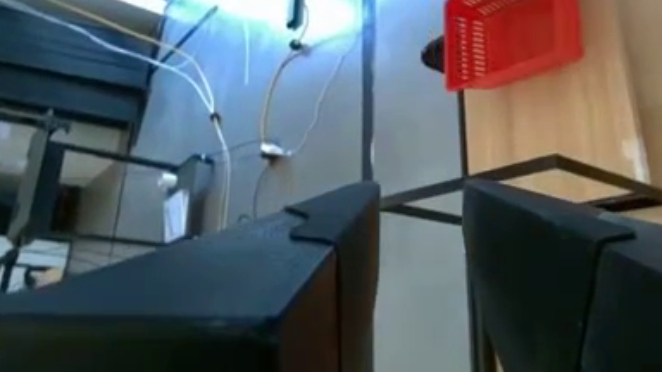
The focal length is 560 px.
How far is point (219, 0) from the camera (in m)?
4.07
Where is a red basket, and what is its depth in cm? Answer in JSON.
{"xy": [512, 24], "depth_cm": 64.7}
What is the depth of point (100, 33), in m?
3.76
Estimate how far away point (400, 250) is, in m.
1.95
